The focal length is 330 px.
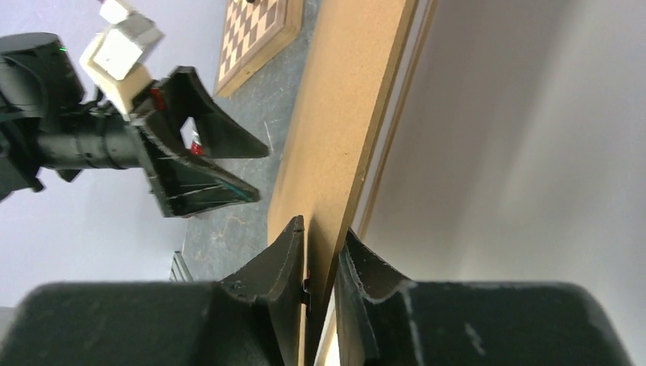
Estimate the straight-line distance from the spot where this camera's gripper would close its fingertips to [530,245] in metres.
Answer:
0.109

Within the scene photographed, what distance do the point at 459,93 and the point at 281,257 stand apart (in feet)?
0.573

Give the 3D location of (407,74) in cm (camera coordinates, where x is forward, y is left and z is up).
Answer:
(25.3, -6.6, 8.5)

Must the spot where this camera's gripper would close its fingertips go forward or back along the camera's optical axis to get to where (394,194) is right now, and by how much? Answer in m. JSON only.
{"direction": "forward", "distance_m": 0.097}

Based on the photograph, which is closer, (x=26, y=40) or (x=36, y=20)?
(x=26, y=40)

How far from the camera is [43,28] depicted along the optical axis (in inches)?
24.85

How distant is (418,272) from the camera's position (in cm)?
21.9

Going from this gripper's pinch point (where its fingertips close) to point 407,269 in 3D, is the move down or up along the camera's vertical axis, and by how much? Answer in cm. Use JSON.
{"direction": "down", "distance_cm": 4.2}

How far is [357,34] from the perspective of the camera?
0.131 m

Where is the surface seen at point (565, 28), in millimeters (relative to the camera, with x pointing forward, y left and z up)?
(165, -124, 79)

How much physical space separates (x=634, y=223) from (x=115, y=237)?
2.908 ft

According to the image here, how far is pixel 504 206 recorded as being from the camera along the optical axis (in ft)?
0.586

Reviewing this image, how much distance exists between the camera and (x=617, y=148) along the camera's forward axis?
0.142 metres

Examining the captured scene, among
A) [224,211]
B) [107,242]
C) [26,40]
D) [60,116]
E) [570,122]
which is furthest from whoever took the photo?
[107,242]

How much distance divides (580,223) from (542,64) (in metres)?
0.085

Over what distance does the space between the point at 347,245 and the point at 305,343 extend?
1.46 inches

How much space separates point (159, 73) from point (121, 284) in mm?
830

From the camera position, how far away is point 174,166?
279mm

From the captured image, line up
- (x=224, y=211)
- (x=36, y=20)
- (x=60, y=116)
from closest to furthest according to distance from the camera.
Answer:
(x=60, y=116)
(x=224, y=211)
(x=36, y=20)

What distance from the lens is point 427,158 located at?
0.225 metres

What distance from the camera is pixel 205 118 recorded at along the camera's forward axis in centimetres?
34.5

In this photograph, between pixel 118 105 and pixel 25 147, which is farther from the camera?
pixel 25 147

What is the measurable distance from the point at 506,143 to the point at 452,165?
0.114ft

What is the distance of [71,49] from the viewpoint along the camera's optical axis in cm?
65.8

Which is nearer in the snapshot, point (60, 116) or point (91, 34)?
point (60, 116)

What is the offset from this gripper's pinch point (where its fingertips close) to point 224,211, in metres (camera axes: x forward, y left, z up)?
(0.418, 0.166, -0.030)

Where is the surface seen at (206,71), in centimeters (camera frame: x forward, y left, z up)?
(79.0, 27.6, 27.2)
